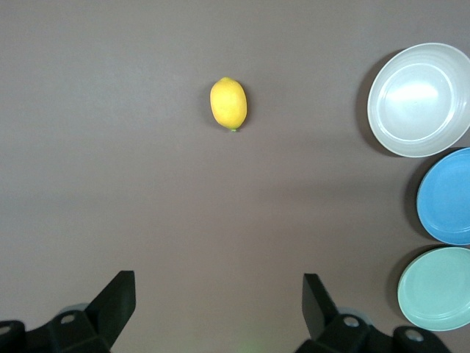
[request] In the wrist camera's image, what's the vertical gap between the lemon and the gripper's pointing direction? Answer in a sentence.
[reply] Go 7.0 inches up.
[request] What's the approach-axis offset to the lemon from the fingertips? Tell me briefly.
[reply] 12.8 inches in the pointing direction.
